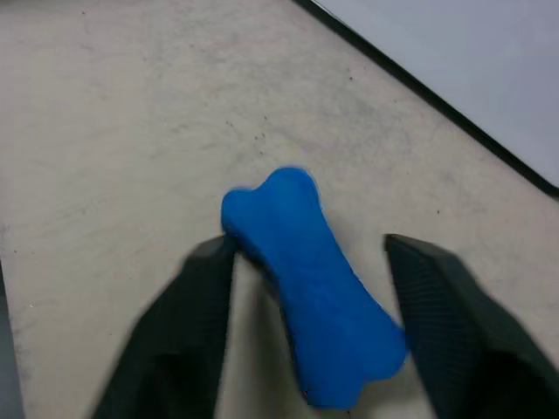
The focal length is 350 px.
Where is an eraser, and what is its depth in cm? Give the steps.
Location: (314, 298)
Edges: (264, 181), (363, 384)
Span in pixels = √((363 - 264)² + (384 - 181)²) = 226 px
Actual span ≈ 6.8 cm
Depth = focal length · actual span / span in pixels = 350 · 6.8 / 226 = 10.5 cm
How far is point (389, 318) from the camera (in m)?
0.100
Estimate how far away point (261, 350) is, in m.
0.114
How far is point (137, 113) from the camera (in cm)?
15.6
